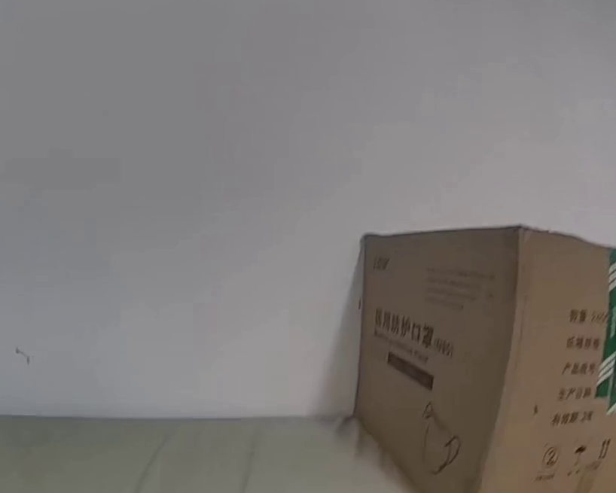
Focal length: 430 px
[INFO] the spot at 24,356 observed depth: 933mm.
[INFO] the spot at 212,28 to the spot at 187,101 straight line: 233mm.
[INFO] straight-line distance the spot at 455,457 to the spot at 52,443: 853mm.
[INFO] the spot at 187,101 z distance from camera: 1070mm.
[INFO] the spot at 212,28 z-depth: 1092mm.
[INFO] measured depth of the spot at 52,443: 765mm.
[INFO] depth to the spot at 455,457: 669mm.
